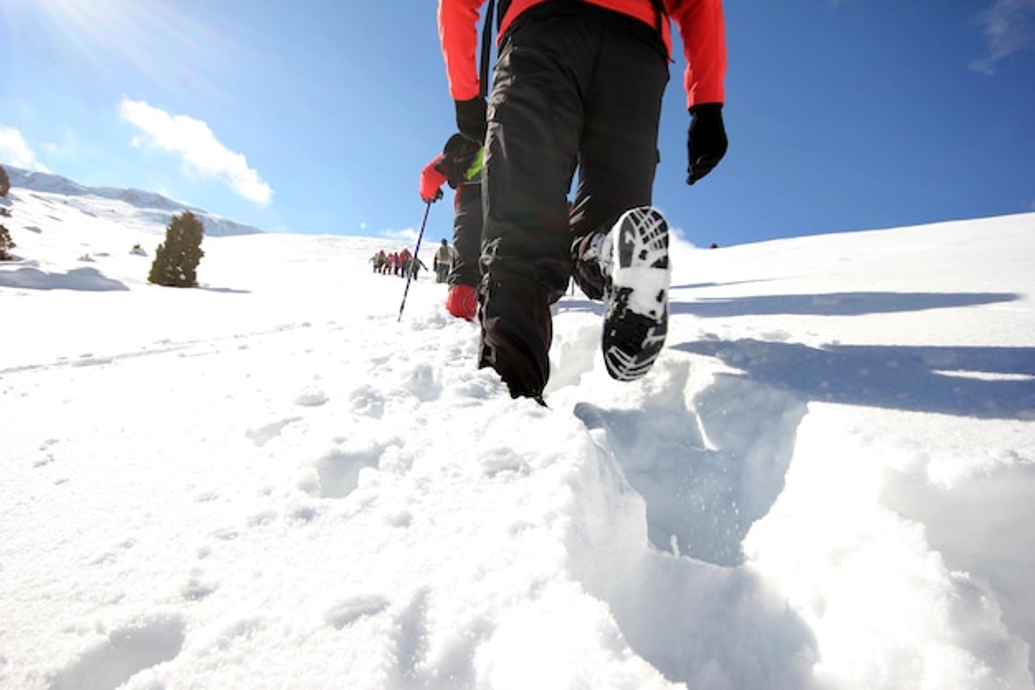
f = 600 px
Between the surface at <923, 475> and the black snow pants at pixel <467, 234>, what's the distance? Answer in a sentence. As the crow flies, the surface at <923, 475> to the black snow pants at pixel <467, 234> is 2.9 m.
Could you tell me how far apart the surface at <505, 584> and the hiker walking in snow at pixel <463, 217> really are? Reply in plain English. Straight-line distance, the surface at <505, 584> to the hiker walking in snow at pixel <463, 217>: 2.9 m.
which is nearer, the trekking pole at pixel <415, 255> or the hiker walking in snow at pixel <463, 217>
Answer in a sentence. From the camera's viewpoint, the closer of the trekking pole at pixel <415, 255> and the hiker walking in snow at pixel <463, 217> is the hiker walking in snow.
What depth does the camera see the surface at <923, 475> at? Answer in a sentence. The estimated depth of the surface at <923, 475> from the camera is 1.4 m.
